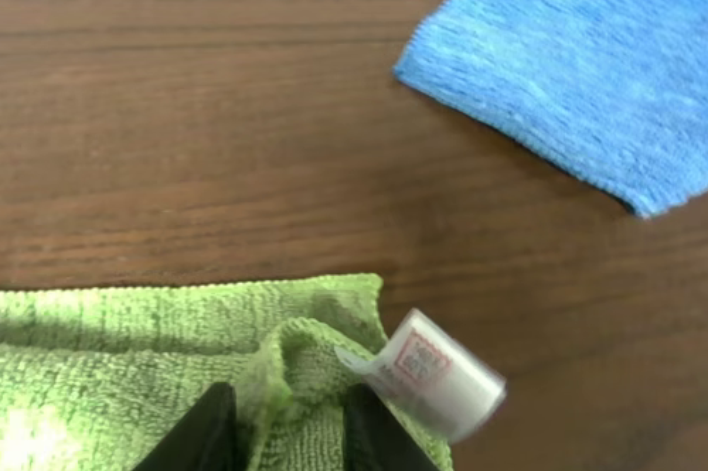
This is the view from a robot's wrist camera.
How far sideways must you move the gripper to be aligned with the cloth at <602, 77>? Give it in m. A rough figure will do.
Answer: 0.11 m right
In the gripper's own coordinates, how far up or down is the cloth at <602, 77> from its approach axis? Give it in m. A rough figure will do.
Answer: 0.06 m up
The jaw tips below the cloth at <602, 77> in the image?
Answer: yes
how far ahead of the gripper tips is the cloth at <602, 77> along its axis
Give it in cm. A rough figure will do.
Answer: 11 cm
